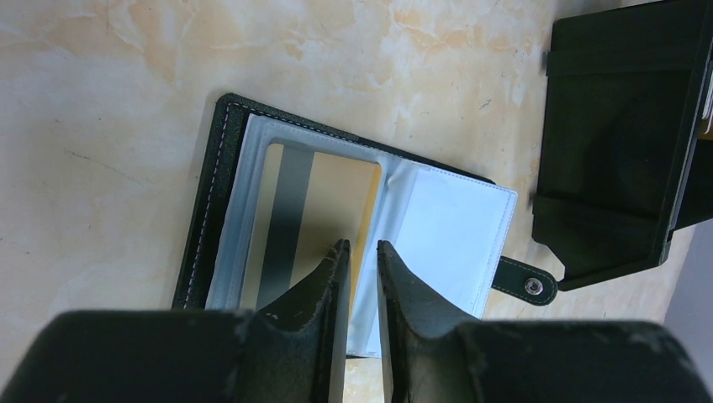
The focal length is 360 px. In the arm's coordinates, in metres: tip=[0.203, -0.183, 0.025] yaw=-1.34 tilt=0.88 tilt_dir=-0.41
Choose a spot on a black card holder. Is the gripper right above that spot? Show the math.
Black card holder: pixel (518, 277)
Where the gripper would land: (342, 239)
Gap right in the image ~ 0.107 m
Gap up in the image ~ -0.038 m
Image right, in the arm's axes = (cos(yaw), sin(yaw)) = (cos(-1.34), sin(-1.34)) = (0.229, -0.973)
Image up, in the arm's axes = (-sin(yaw), cos(yaw)) = (0.973, 0.229)
Move = gap right * image right + gap up * image up = 0.107 * (0.229, -0.973) + (-0.038) * (0.973, 0.229) = (-0.012, -0.113) m
Goal = tip + move = (0.203, -0.183) + (-0.012, -0.113) = (0.191, -0.296) m
Length of the move = sqrt((-0.012)**2 + (-0.113)**2) = 0.114 m
Lined up (within 0.02 m)? 0.114 >= 0.02, so no
